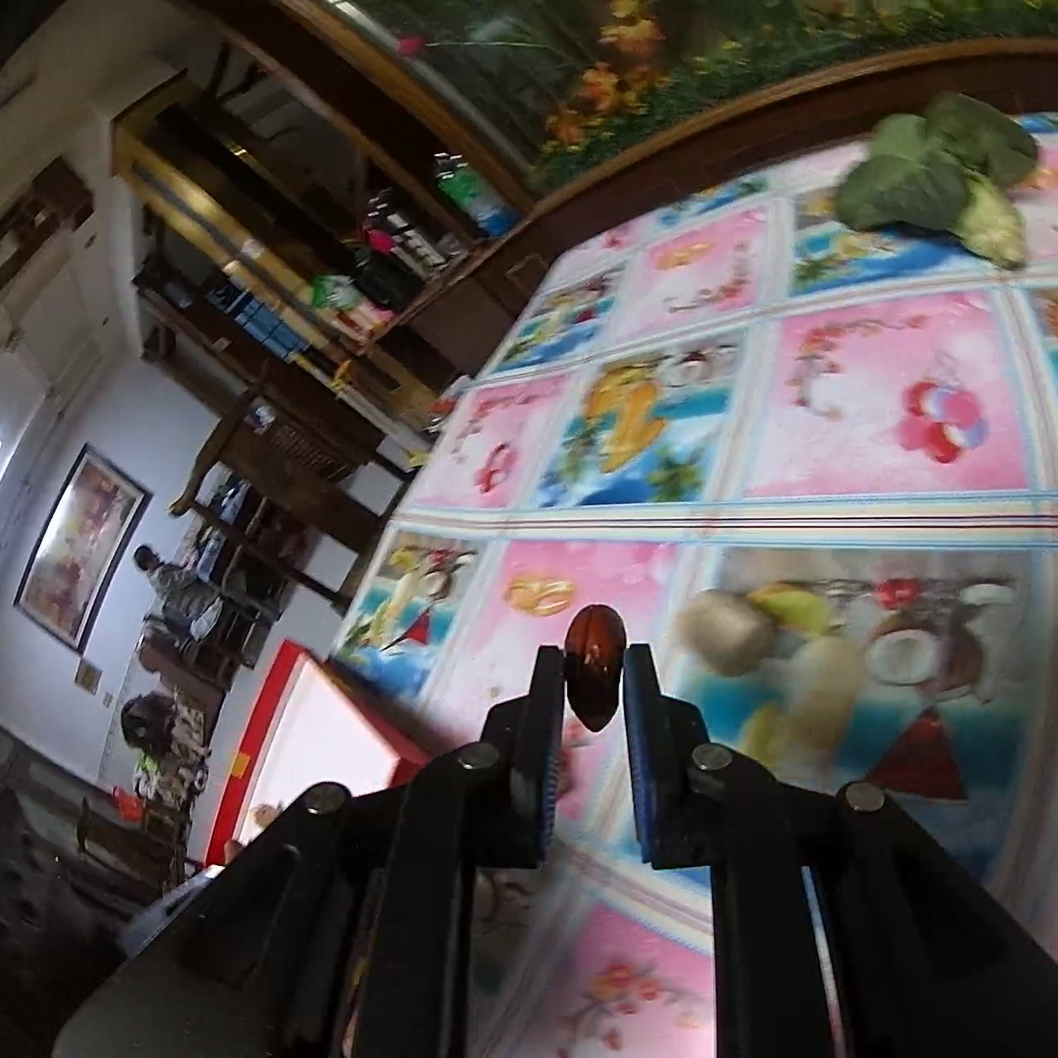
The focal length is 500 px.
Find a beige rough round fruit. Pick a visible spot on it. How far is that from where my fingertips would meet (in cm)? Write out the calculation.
Where the fingertips would meet: pixel (592, 675), depth ≈ 12.9 cm
Beige rough round fruit: pixel (718, 626), depth ≈ 16.0 cm
Forward = object depth − fingertip depth = 16.0 − 12.9 = 3.1 cm
Right of the fingertips ≈ 4.1 cm
Down from the fingertips ≈ -0.7 cm
Distance = √(forward² + right² + down²) = √(3.1² + 4.1² + (-0.7)²) = 5.2 cm
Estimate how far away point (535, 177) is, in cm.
113.3
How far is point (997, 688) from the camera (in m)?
0.107
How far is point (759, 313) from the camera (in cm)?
27.1
